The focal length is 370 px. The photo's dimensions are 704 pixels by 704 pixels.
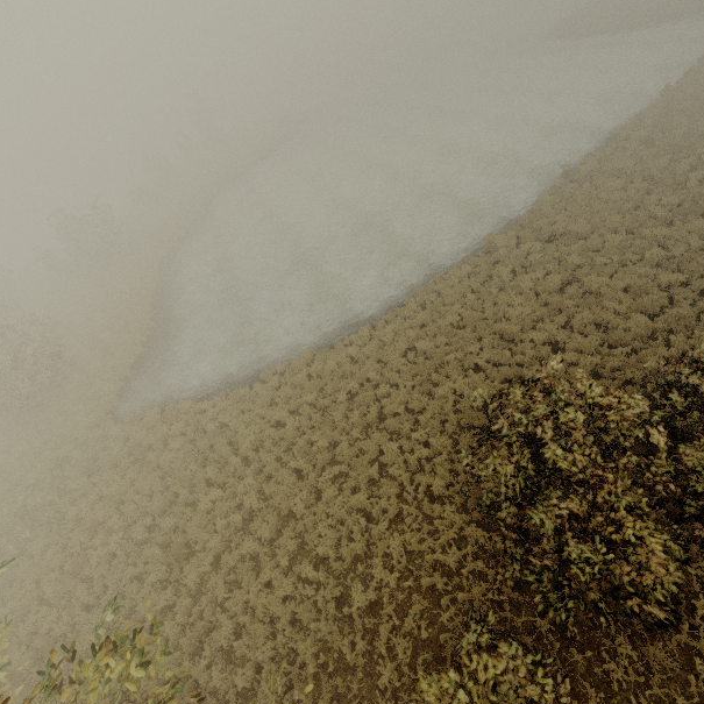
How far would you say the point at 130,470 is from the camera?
50.1ft

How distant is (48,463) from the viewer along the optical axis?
17.4 meters

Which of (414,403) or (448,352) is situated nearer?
(414,403)

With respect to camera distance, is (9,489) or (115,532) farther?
(9,489)

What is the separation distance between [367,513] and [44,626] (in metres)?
10.7

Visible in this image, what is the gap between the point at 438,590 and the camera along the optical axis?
9588 millimetres

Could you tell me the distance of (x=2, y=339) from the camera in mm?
24153

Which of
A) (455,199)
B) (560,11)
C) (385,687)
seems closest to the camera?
(385,687)

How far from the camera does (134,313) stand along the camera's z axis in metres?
26.4

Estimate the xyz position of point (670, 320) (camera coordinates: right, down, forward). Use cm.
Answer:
(1059, -105, 1243)

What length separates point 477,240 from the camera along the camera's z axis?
19685 mm

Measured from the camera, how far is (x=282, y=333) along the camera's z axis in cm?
1982

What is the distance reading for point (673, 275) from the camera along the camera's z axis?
13.5m

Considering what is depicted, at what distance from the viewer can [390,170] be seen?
3152 cm

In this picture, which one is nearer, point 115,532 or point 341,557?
point 341,557

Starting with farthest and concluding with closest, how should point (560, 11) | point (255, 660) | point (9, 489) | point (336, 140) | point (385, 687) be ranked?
point (560, 11) → point (336, 140) → point (9, 489) → point (255, 660) → point (385, 687)

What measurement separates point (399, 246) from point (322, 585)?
17.8 meters

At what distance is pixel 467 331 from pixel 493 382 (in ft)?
8.39

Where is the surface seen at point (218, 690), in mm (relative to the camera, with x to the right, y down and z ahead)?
(-3362, 8497, 9478)
